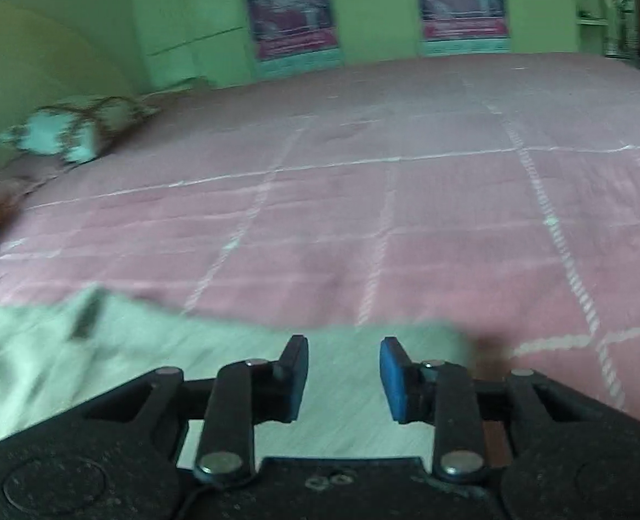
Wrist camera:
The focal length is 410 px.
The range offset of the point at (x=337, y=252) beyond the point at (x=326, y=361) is 0.118 m.
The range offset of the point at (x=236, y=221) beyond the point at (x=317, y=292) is 0.129 m.
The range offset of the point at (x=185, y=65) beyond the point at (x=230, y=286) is 1.530 m.
